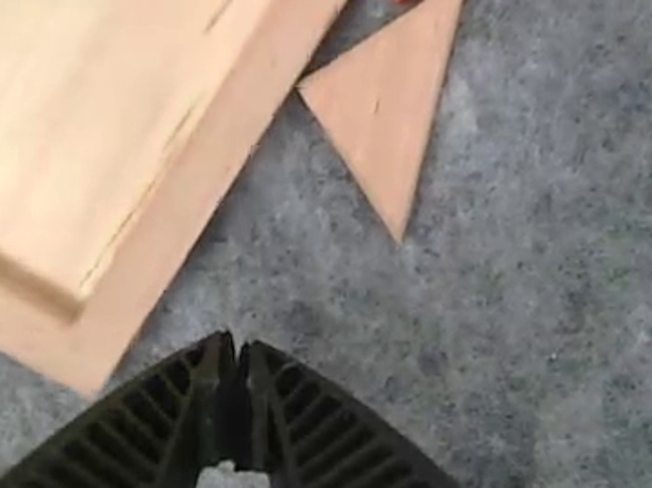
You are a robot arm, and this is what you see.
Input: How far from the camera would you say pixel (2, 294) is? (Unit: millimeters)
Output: I'd estimate 138 mm.
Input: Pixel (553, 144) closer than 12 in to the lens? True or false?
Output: true
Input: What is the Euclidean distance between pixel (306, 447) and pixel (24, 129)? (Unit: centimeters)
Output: approx 7.5 cm
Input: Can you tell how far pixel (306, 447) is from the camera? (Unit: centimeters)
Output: Somewhere near 10.5 cm.
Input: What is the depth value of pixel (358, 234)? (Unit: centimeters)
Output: Estimated at 15.3 cm.
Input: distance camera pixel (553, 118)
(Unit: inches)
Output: Maybe 6.2 in.
